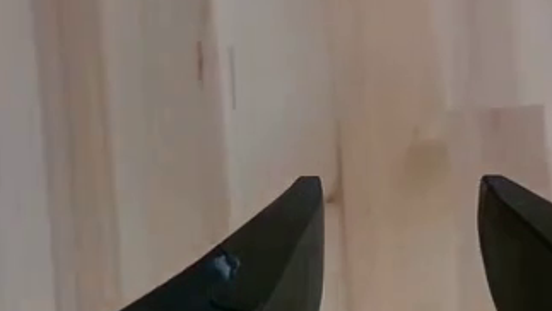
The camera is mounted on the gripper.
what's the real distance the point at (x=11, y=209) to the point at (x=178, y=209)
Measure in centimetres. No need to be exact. 6
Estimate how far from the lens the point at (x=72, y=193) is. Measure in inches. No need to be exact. 9
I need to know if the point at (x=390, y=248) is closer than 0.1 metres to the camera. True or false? false
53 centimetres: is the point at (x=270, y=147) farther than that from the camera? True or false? false
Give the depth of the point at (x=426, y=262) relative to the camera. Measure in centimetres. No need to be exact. 23
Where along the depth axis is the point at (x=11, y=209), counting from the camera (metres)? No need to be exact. 0.23
